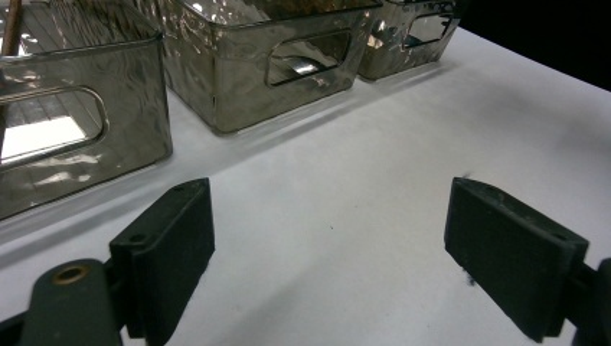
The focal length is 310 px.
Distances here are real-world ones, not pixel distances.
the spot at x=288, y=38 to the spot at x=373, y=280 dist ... 15.2 cm
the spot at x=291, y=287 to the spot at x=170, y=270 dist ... 9.2 cm
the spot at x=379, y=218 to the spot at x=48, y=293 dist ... 16.6 cm
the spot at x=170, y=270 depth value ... 6.9 cm
